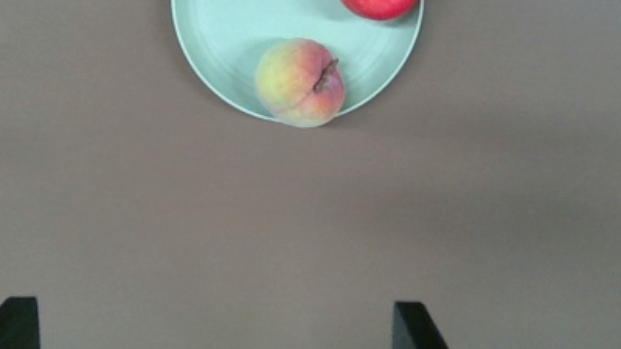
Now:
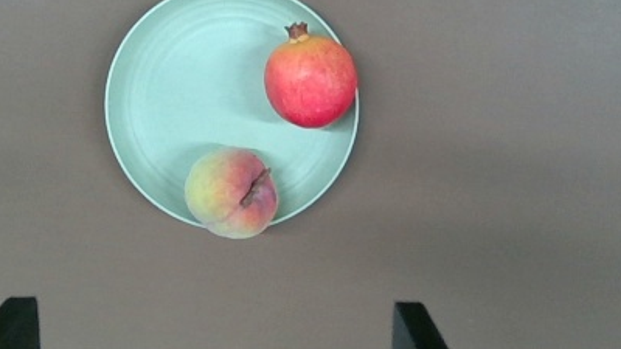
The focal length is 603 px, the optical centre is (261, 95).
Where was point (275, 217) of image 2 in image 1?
[342, 108]
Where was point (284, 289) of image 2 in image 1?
[348, 182]
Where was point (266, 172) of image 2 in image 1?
[333, 63]
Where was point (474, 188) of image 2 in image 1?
[537, 79]
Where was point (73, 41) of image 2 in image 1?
out of view
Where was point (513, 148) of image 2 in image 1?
[578, 37]
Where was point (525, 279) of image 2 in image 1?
[586, 170]
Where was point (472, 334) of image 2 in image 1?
[532, 223]
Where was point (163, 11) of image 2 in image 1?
out of view
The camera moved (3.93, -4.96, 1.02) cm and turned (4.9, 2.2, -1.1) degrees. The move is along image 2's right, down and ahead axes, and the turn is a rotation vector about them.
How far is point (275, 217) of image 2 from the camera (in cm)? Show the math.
Match in image 1: (342, 108)
Lens distortion: small
Corrected for the turn = (342, 108) rotated by (-4.9, -2.2, 1.1) degrees = (318, 161)
Shift in y = 161 - 217 = -56 px
Pixels from centre = 161 - 95 = 66 px
Depth = (focal length * move down - pixels from centre * move ahead) / shift = (603 * (-4.96) - 66 * 1.02) / (-56) = (-2990.88 - 67.32) / (-56) = -3058.2 / (-56) = 54.6 cm
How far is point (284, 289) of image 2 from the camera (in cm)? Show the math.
Match in image 1: (348, 182)
Lens distortion: small
Corrected for the turn = (348, 182) rotated by (-4.9, -2.2, 1.1) degrees = (323, 236)
Shift in y = 236 - 289 = -53 px
Pixels from centre = 236 - 95 = 141 px
Depth = (focal length * move down - pixels from centre * move ahead) / shift = (603 * (-4.96) - 141 * 1.02) / (-53) = (-2990.88 - 143.82) / (-53) = -3134.7 / (-53) = 59.1 cm
